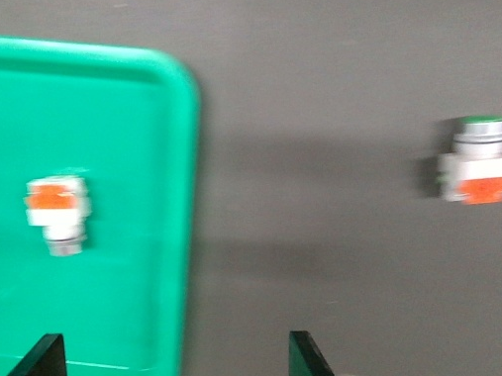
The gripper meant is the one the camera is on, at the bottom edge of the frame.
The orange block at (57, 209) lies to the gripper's left.
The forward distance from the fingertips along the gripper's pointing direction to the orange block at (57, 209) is 14.5 centimeters.
